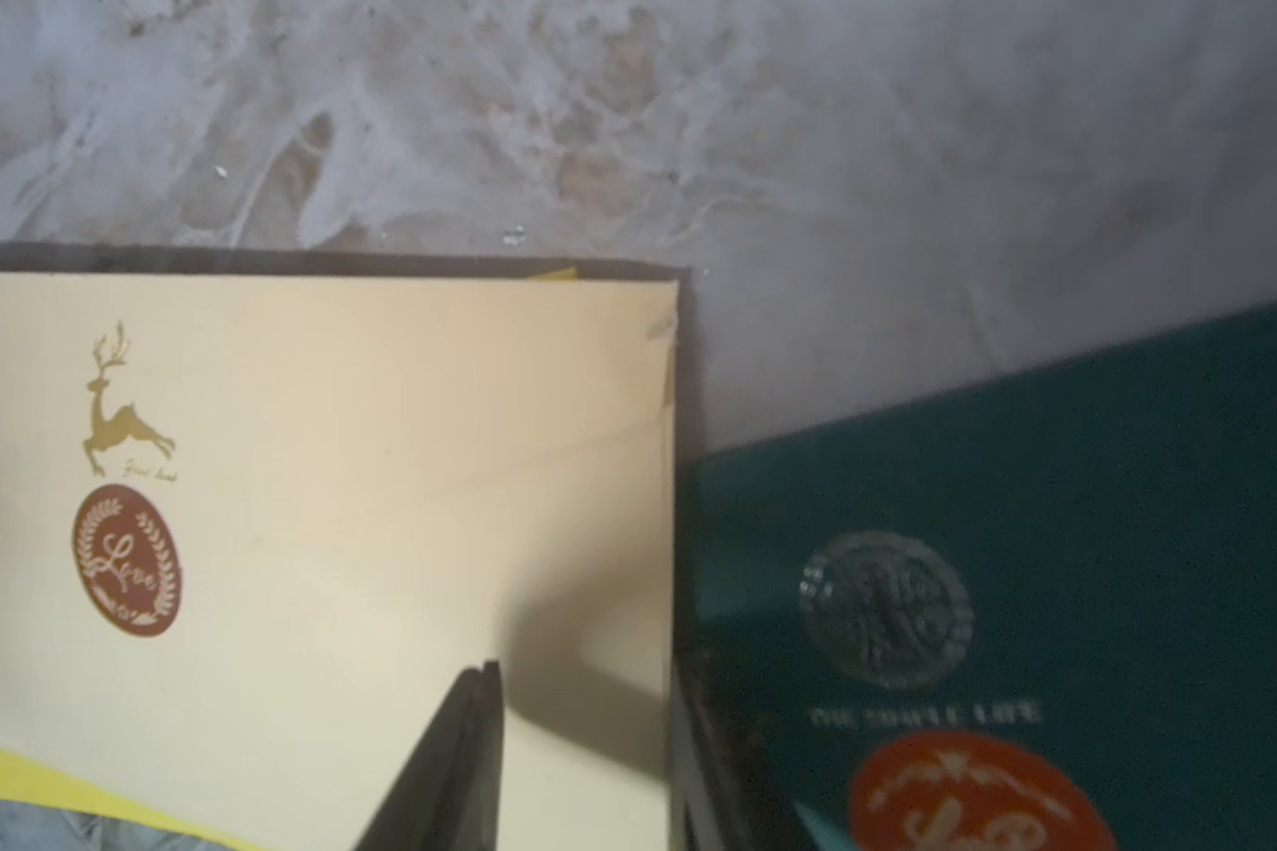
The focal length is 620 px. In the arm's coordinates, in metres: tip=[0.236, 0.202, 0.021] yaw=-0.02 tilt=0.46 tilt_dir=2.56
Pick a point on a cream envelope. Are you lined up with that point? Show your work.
Cream envelope: pixel (200, 510)
Going straight down, the gripper lands at: (590, 693)
Gap right in the image ≈ -0.079 m
Gap up in the image ≈ 0.014 m
Image right, in the arm's axes = (cos(yaw), sin(yaw)) = (cos(-0.02), sin(-0.02)) = (1.000, -0.020)
Image up, in the arm's axes = (-sin(yaw), cos(yaw)) = (0.020, 1.000)
Move = gap right * image right + gap up * image up = -0.079 * (1.000, -0.020) + 0.014 * (0.020, 1.000) = (-0.079, 0.016) m
Goal = tip + move = (0.236, 0.202) + (-0.079, 0.016) = (0.157, 0.218) m
Distance to move = sqrt((-0.079)^2 + 0.016^2) = 0.081 m
Lined up (within 0.02 m)? 0.081 >= 0.02, so no
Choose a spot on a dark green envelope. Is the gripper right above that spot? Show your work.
Dark green envelope: pixel (1200, 510)
Going straight down, the gripper lands at: (590, 693)
Gap right in the image ≈ 0.068 m
Gap up in the image ≈ 0.039 m
Image right, in the arm's axes = (cos(yaw), sin(yaw)) = (cos(-0.02), sin(-0.02)) = (1.000, -0.020)
Image up, in the arm's axes = (-sin(yaw), cos(yaw)) = (0.020, 1.000)
Move = gap right * image right + gap up * image up = 0.068 * (1.000, -0.020) + 0.039 * (0.020, 1.000) = (0.069, 0.038) m
Goal = tip + move = (0.236, 0.202) + (0.069, 0.038) = (0.305, 0.240) m
Distance to move = sqrt(0.069^2 + 0.038^2) = 0.079 m
Lined up (within 0.02 m)? 0.079 >= 0.02, so no
